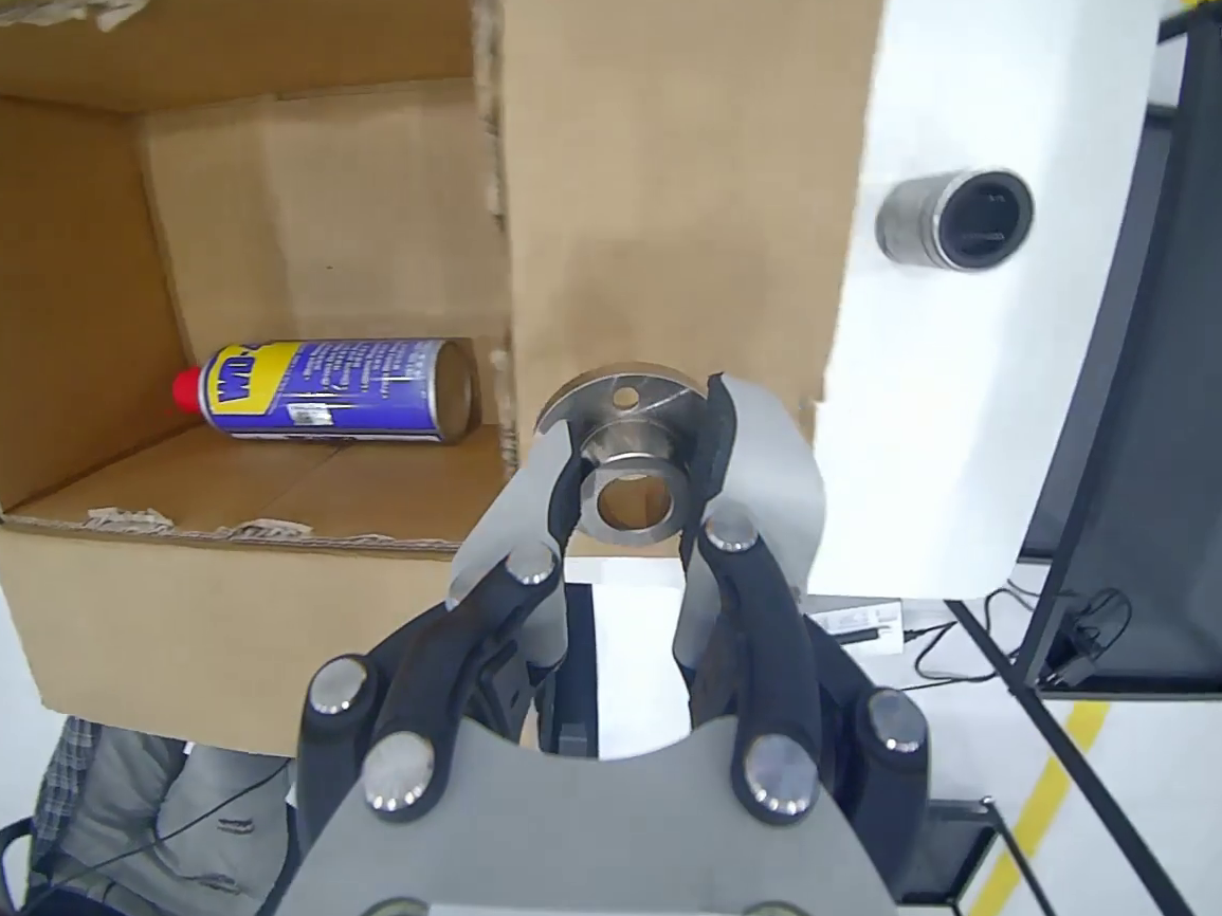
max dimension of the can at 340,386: 20.1 cm.
